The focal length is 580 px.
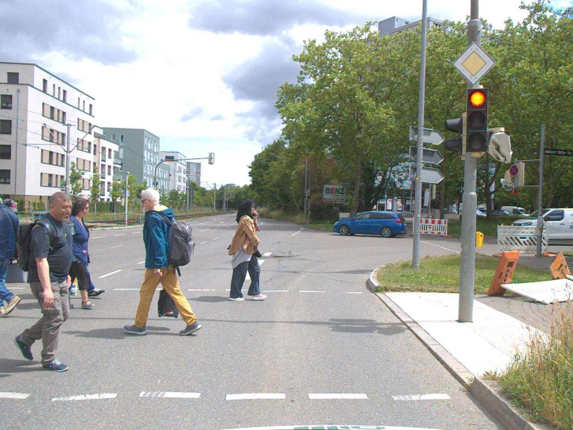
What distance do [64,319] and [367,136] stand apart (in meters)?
37.3

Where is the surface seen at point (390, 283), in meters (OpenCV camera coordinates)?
(2.00, 1.25, 11.02)

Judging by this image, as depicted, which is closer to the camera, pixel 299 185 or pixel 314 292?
pixel 314 292

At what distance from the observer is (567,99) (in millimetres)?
30344

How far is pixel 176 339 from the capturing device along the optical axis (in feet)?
23.1

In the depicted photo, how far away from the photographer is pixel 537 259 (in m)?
18.4

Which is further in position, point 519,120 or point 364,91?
point 364,91

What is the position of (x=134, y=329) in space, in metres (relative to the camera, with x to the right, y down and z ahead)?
(-1.86, 1.33, 7.15)

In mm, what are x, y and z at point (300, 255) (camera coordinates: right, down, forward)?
(469, 1267, 18855)

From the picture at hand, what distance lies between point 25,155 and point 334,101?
45658 millimetres

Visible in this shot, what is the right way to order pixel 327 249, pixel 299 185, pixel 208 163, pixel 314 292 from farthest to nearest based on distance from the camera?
pixel 299 185 → pixel 208 163 → pixel 327 249 → pixel 314 292

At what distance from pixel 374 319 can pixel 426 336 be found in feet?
4.41

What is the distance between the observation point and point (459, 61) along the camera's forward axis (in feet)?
25.5

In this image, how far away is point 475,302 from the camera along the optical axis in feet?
31.4

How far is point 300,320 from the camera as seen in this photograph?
8117 millimetres

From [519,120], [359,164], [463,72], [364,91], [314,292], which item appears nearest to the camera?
[463,72]

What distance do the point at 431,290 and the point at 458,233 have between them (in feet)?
88.7

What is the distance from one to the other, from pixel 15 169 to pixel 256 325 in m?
71.7

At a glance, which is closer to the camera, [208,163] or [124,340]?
[124,340]

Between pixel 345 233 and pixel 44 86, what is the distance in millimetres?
56014

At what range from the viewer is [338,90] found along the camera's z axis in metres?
42.6

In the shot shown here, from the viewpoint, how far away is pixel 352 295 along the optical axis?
1066 cm

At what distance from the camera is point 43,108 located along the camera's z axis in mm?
75993
